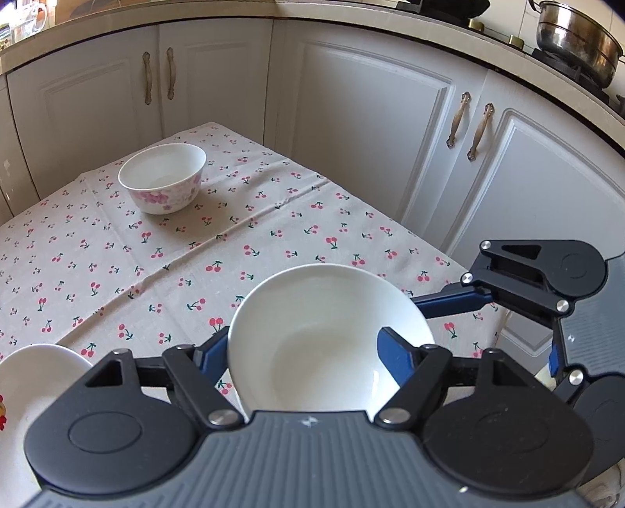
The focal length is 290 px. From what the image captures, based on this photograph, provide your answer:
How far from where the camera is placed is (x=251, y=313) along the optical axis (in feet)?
0.477

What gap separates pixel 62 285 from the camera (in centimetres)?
23.0

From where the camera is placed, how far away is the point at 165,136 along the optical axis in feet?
2.192

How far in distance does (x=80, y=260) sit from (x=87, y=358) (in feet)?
0.418

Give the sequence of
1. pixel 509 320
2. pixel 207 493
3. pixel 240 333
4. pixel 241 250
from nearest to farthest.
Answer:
pixel 207 493
pixel 240 333
pixel 241 250
pixel 509 320

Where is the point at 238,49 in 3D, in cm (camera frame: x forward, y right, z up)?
(65.3, -20.3, 60.9)

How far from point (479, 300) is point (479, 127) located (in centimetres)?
51.6

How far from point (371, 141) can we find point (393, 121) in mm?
92

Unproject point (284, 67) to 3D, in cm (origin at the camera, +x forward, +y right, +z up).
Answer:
(75.1, -7.8, 59.9)

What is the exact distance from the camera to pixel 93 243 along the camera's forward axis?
274 mm

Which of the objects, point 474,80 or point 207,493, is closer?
point 207,493

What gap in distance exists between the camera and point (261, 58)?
73.0cm

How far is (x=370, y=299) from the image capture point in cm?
17.2

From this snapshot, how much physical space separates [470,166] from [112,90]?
0.845 meters

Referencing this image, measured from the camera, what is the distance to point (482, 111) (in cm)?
47.1

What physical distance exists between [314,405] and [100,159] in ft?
2.434

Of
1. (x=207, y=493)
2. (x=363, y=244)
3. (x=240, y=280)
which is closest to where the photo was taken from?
(x=207, y=493)

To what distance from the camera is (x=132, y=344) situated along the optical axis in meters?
0.208

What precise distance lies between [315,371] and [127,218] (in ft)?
0.977

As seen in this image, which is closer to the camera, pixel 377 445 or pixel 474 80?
pixel 377 445

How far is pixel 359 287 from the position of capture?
173 mm

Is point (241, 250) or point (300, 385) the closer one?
point (300, 385)

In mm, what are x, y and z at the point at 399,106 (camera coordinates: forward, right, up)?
(608, 218, 376)
